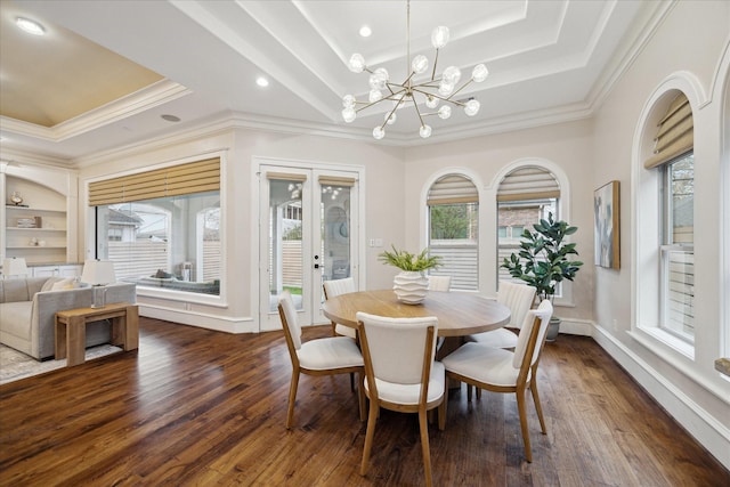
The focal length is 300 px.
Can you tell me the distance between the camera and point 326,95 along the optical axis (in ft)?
12.2

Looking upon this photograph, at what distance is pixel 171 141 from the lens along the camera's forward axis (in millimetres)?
4574

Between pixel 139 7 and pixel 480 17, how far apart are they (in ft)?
9.11

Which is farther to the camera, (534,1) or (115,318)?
(115,318)

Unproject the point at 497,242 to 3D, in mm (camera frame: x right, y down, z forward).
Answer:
(1904, -16, 4289)

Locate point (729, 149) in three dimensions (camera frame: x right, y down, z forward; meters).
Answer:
(1.97, -0.51, 1.62)

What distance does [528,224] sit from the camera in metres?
4.19

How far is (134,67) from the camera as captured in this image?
3.46m

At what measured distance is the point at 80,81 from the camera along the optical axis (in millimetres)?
3734

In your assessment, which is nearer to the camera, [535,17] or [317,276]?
[535,17]

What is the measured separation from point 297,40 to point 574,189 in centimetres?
370

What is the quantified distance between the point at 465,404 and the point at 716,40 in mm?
2679

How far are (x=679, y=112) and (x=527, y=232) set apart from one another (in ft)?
5.74

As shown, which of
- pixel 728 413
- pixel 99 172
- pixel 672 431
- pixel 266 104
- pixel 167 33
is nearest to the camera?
pixel 728 413

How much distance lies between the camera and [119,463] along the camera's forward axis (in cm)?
163

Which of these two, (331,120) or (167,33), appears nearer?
(167,33)

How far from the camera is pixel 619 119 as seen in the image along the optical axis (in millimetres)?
2945

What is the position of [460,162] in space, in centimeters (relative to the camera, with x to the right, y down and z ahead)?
(142, -121, 446)

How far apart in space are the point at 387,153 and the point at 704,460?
4266 mm

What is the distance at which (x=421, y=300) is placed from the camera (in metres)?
2.37

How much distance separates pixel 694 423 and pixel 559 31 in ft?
10.2

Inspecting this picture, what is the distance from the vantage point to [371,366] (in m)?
1.52

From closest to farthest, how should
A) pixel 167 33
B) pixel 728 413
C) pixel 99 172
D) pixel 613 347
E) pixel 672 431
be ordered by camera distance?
pixel 728 413 → pixel 672 431 → pixel 167 33 → pixel 613 347 → pixel 99 172
